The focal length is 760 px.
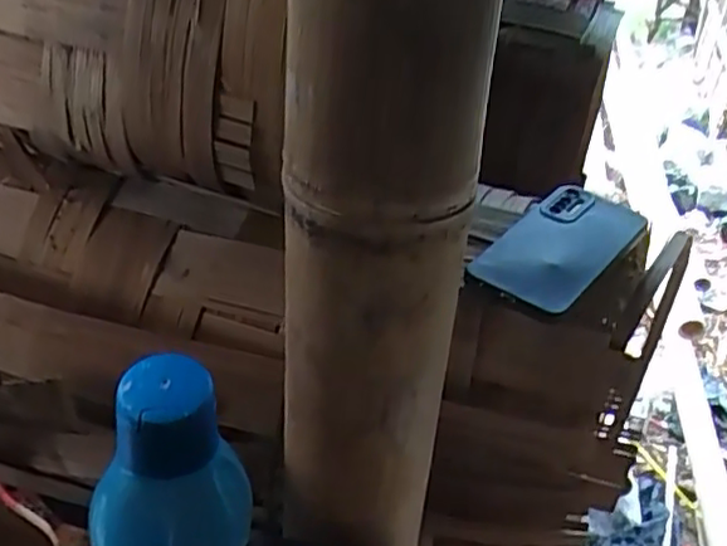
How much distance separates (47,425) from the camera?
0.516 metres

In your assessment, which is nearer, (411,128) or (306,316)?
(411,128)

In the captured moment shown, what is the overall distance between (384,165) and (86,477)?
38.9cm

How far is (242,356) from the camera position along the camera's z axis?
0.529m

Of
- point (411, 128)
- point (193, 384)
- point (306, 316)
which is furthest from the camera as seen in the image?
point (193, 384)

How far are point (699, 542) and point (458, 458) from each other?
3.930ft

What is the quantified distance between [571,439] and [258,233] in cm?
26.3

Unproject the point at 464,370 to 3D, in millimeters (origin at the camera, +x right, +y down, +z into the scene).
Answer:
(66, 64, 502)

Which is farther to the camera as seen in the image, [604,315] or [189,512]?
[604,315]

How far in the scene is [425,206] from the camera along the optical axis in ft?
0.998

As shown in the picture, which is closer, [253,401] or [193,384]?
[193,384]

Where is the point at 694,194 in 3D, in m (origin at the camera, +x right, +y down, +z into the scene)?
(1.074, -0.255, 2.477)

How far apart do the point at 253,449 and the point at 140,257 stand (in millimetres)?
165

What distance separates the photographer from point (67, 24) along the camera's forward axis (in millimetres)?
433

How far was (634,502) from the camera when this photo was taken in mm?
1364

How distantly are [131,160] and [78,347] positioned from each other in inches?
5.88

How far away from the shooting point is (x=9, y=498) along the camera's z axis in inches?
26.61

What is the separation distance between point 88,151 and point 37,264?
0.148 m

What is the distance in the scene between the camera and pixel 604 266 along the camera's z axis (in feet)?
1.742

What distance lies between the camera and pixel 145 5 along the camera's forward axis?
417mm

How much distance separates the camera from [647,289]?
1.717 feet

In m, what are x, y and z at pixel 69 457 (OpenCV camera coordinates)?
(-0.206, 0.129, 0.536)

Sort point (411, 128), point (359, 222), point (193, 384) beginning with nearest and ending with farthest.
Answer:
point (411, 128)
point (359, 222)
point (193, 384)
